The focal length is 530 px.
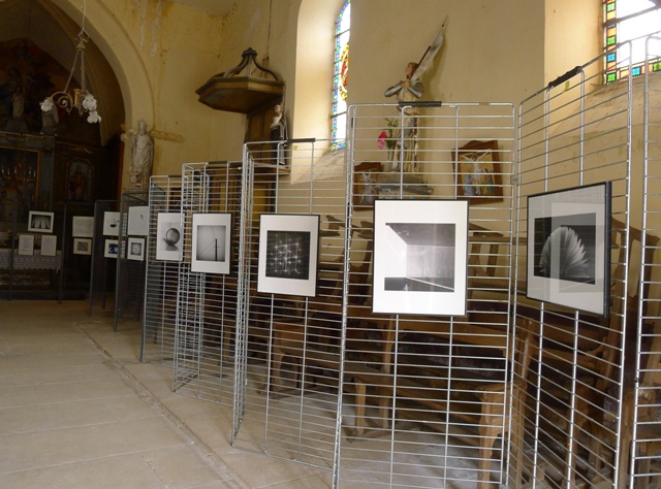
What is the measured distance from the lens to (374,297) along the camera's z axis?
2.60m

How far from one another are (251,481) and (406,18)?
17.4ft

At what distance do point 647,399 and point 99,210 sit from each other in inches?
420

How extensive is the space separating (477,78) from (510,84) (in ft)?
1.41

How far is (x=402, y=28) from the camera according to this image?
627 cm

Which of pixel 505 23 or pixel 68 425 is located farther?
pixel 505 23

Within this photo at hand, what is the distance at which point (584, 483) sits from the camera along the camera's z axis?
2.93 m

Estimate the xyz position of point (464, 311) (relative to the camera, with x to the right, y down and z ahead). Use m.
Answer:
(0.64, 0.32, 2.54)

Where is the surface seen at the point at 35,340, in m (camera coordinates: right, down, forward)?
(-3.84, 1.26, 6.87)

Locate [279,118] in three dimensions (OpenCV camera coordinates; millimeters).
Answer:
(-829, -2052, 8555)

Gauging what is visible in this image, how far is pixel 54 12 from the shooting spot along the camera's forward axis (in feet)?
40.4

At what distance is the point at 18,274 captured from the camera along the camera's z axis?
39.9 feet

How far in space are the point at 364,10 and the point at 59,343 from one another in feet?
19.3

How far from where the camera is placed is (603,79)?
477 cm

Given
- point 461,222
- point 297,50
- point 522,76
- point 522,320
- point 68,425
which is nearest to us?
point 461,222

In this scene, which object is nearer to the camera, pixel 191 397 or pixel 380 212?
pixel 380 212

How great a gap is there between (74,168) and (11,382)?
1111 cm

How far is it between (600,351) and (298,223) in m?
1.91

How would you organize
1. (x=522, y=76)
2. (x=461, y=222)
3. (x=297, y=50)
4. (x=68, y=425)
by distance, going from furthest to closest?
1. (x=297, y=50)
2. (x=522, y=76)
3. (x=68, y=425)
4. (x=461, y=222)

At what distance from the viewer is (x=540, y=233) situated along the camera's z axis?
7.82 ft

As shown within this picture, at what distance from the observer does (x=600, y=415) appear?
9.48 ft

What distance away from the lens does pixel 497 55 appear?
5027mm

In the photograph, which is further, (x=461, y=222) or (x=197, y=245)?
(x=197, y=245)
